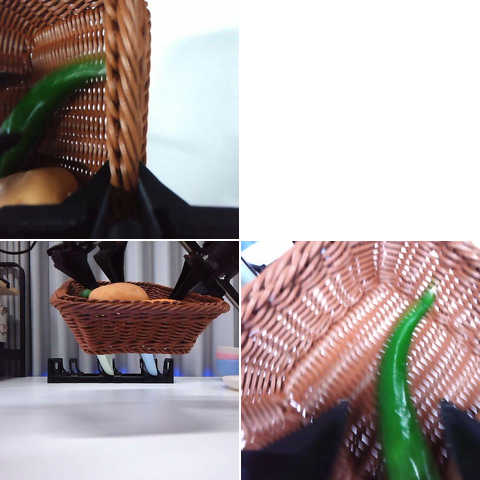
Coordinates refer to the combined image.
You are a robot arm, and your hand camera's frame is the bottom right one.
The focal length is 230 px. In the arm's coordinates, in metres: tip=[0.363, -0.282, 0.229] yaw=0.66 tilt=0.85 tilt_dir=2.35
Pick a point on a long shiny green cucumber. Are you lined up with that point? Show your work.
Long shiny green cucumber: pixel (397, 410)
Spot straight below the gripper: (396, 410)
Error right in the image ≈ 0.001 m
Error up in the image ≈ 0.000 m
Image right, in the arm's axes = (cos(yaw), sin(yaw)) = (cos(0.66), sin(0.66)) = (0.790, 0.613)
Image up, in the arm's axes = (-sin(yaw), cos(yaw)) = (-0.613, 0.790)
Move = error right · image right + error up · image up = 0.001 · (0.790, 0.613) + 0.000 · (-0.613, 0.790) = (0.001, 0.001) m
Target = tip + move = (0.363, -0.282) + (0.001, 0.001) = (0.364, -0.281) m
Distance to move = √(0.001² + 0.001²) = 0.001 m
Lined up (within 0.02 m)? 0.001 < 0.02, so yes
